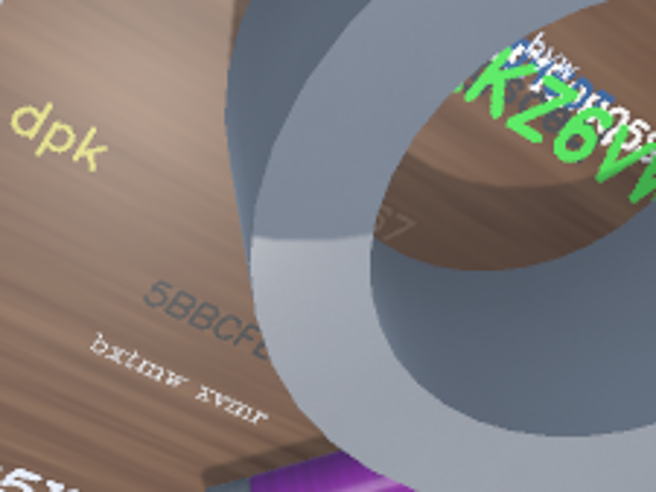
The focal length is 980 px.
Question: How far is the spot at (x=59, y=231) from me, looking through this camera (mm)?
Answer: Roughly 186 millimetres.

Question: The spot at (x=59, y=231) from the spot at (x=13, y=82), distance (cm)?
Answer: Roughly 3.2 centimetres.

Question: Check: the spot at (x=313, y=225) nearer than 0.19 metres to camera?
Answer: Yes.

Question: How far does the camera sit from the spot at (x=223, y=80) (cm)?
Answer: 17.5 centimetres.

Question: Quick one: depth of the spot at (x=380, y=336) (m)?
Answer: Approximately 0.151 metres.

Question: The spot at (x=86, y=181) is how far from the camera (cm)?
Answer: It's roughly 18.1 centimetres from the lens.

